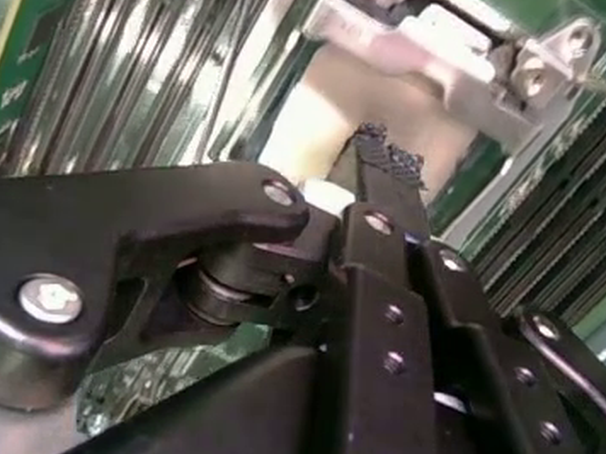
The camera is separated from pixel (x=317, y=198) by 134 mm.
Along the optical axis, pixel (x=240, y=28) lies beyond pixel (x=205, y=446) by 89 mm.
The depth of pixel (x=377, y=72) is 151 mm.
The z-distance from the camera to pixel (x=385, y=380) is 78 mm.
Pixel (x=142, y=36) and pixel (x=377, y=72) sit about 55 mm from each other.
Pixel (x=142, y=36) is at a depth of 156 mm.
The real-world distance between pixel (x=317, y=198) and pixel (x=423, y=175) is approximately 42 mm.
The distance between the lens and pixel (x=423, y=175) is 166 mm.
